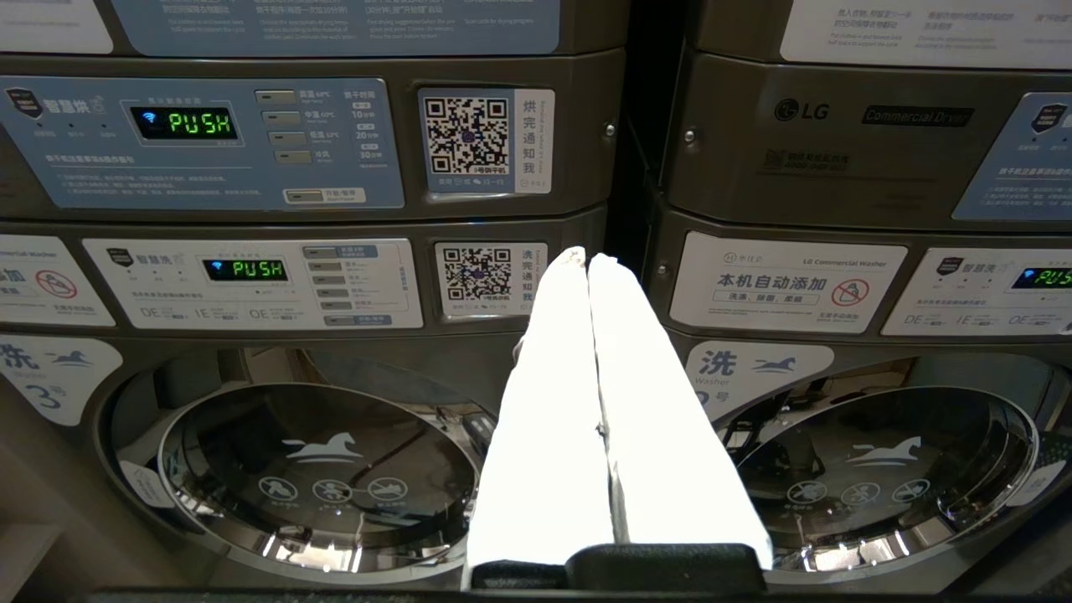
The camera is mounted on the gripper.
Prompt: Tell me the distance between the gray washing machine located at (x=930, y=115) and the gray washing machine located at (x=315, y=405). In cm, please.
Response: around 64.8 cm

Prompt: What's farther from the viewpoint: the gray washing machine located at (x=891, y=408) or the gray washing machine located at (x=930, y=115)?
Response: the gray washing machine located at (x=891, y=408)

